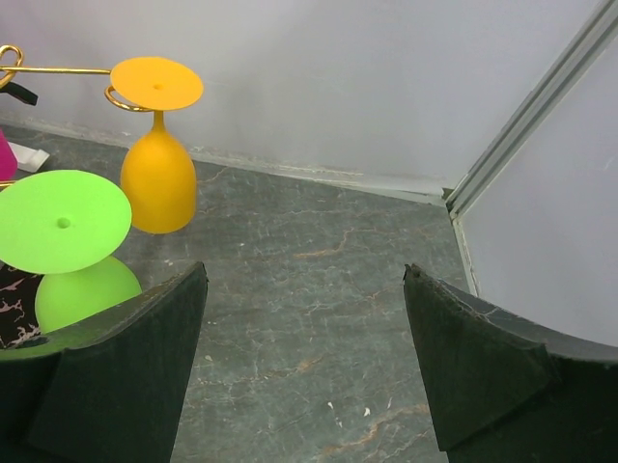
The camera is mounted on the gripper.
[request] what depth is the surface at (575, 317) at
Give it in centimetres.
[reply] ~47.1 cm
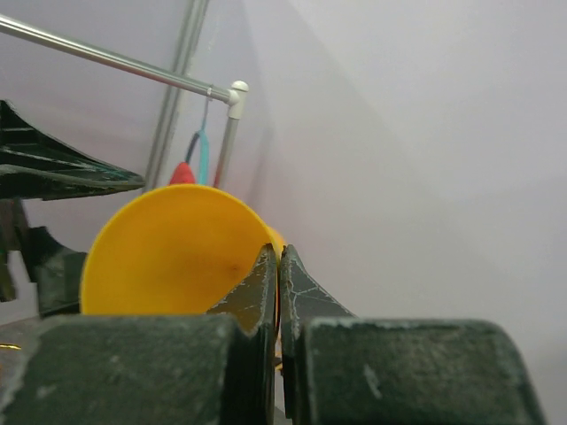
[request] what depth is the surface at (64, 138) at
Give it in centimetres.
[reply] ~68.3 cm
